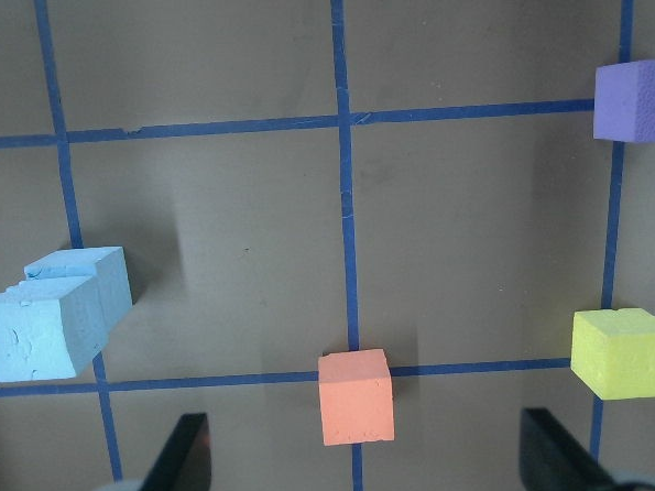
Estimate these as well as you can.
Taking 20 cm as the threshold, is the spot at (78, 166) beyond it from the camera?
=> yes
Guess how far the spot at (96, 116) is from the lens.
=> It's roughly 43.5 cm from the lens.
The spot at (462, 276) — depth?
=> It's roughly 47.1 cm from the lens.
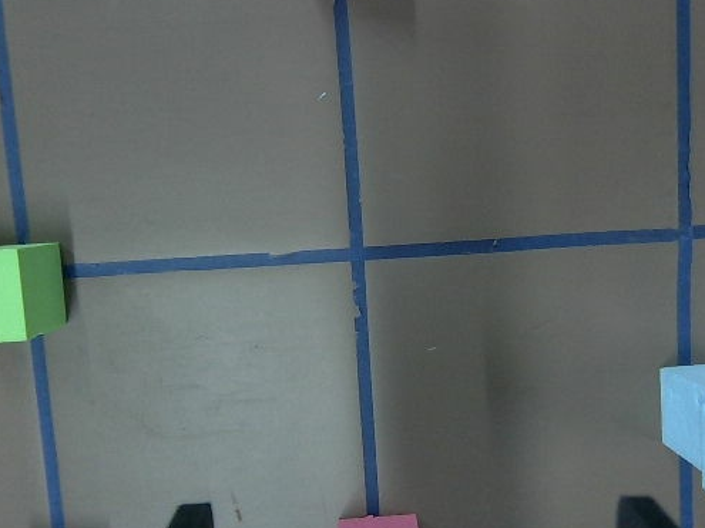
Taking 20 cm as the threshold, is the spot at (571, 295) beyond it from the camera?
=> yes
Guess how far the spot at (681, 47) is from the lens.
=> It's roughly 46.9 cm from the lens.
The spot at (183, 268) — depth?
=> It's roughly 48.3 cm from the lens.
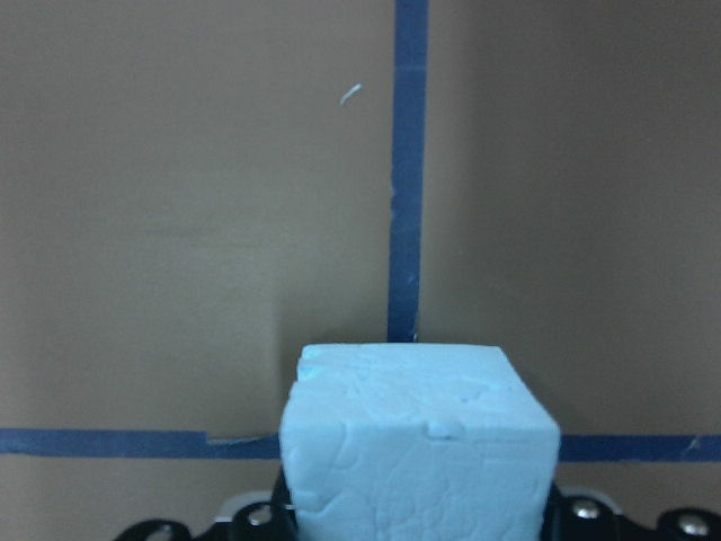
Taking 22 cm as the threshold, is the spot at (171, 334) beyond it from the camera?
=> no
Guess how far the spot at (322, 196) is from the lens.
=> It's roughly 16.3 cm from the lens.
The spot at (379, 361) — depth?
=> It's roughly 14.5 cm from the lens.
